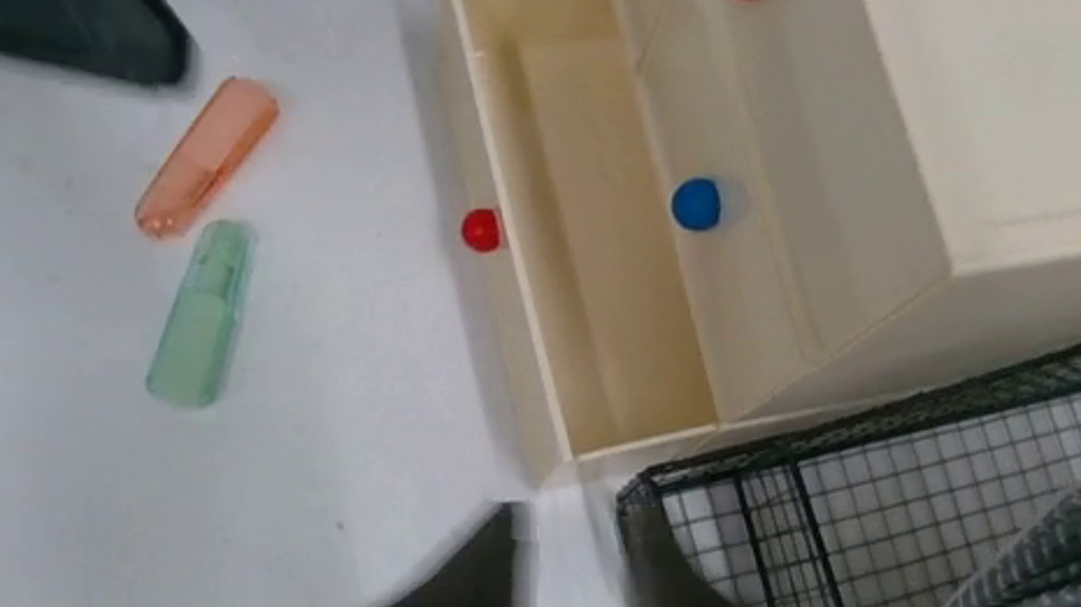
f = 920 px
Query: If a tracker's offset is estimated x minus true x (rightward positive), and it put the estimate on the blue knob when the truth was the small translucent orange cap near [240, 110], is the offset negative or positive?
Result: positive
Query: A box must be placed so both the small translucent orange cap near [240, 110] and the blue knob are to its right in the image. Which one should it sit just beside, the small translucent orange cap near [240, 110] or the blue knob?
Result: the small translucent orange cap
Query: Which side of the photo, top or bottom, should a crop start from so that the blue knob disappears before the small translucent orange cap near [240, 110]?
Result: bottom
